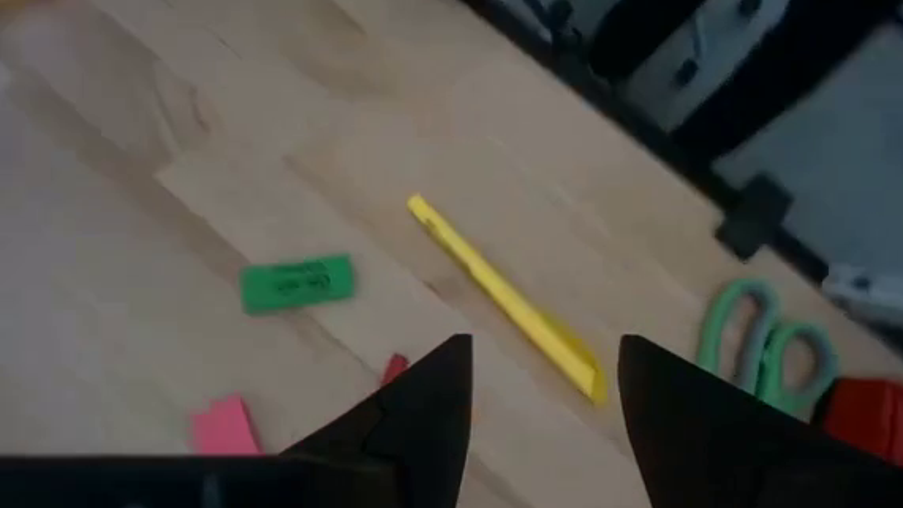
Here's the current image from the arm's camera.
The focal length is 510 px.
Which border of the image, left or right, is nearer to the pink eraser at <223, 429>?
left

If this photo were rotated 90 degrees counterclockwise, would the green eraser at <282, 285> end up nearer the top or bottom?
bottom

